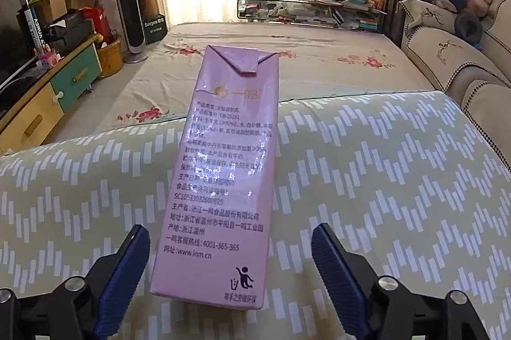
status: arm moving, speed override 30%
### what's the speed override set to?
The speed override is set to 30%.

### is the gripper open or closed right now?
Open

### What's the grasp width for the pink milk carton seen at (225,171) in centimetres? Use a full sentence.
To fit around the pink milk carton seen at (225,171), the fingers should spread 3.7 centimeters.

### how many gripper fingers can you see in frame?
There are two gripper fingers in frame.

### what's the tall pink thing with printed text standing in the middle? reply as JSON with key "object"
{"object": "drink carton"}

